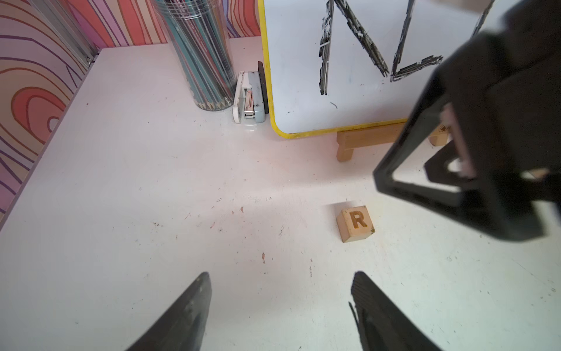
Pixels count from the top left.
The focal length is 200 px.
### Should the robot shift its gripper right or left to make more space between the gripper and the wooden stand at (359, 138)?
Left.

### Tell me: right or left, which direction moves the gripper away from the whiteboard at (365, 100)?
Left.

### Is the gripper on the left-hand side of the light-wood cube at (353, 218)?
Yes.

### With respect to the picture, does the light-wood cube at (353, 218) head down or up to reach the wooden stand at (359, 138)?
Up.

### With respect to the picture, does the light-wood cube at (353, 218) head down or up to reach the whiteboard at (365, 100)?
Up.

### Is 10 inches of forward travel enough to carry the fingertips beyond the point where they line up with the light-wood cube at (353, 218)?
Yes.

